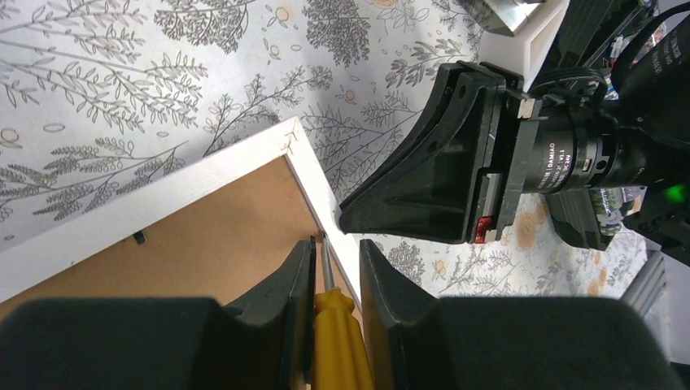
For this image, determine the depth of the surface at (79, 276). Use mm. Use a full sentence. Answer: From the viewpoint of this photo, the surface at (79, 276) is 159 mm away.
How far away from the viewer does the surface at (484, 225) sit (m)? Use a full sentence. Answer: The depth of the surface at (484, 225) is 0.210 m.
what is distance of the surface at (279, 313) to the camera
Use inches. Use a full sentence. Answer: The distance between the lens and the surface at (279, 313) is 2.7 in.
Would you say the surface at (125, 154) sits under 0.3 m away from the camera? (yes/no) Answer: yes
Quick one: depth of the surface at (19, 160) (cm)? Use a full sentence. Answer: The camera sees the surface at (19, 160) at a depth of 16.2 cm.
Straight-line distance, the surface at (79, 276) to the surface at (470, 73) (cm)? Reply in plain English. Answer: Straight-line distance, the surface at (79, 276) to the surface at (470, 73): 21.6 cm.
